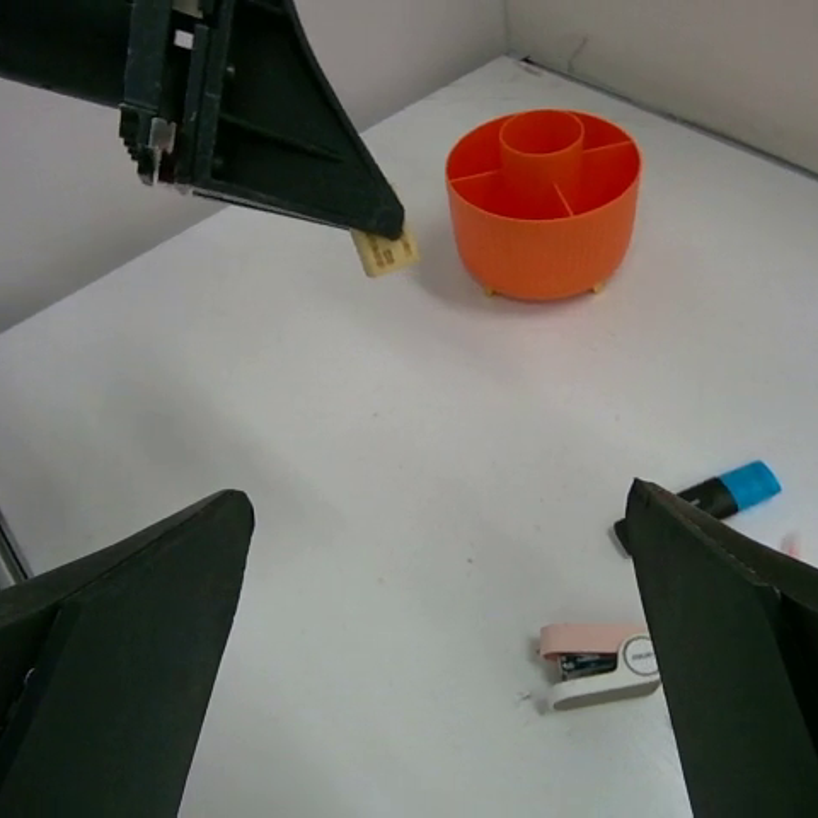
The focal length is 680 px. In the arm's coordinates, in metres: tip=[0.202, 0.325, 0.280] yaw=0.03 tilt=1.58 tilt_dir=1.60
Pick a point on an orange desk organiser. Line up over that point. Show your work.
Orange desk organiser: at (544, 183)
Spot straight below the gripper: (504, 774)
Gap right in the picture: about 0.051 m
Gap up in the picture: about 0.356 m
Picture right, in the arm's axes = (cos(yaw), sin(yaw)) = (cos(0.03), sin(0.03)) = (1.000, 0.030)
Picture up, in the arm's axes = (-sin(yaw), cos(yaw)) = (-0.030, 1.000)
Move = gap right * picture right + gap up * picture up = 0.051 * (1.000, 0.030) + 0.356 * (-0.030, 1.000) = (0.040, 0.358) m
Target = tip + move = (0.202, 0.325) + (0.040, 0.358) = (0.242, 0.683) m
Distance to move = sqrt(0.040^2 + 0.358^2) = 0.360 m
Lined up before the move (within 0.02 m)? 0.360 >= 0.02, so no
